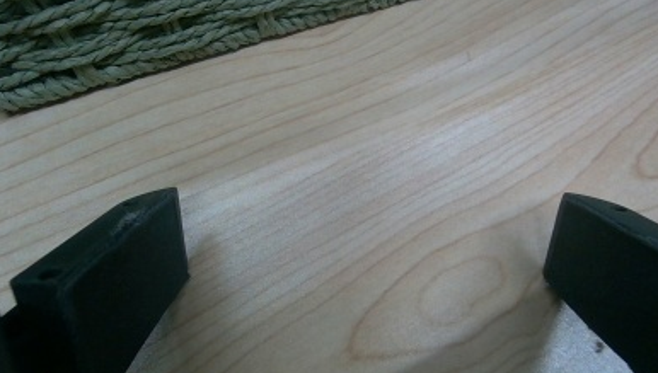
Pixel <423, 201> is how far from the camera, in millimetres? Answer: That's 104 millimetres.
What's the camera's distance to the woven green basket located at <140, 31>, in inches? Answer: 4.3 inches or so.
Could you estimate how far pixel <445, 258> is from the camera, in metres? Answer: 0.096 metres.
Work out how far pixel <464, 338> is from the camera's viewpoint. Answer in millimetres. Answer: About 88 millimetres from the camera.
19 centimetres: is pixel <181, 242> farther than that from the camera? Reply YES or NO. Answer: NO
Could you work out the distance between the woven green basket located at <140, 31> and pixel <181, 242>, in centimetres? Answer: That's roughly 6.9 centimetres.
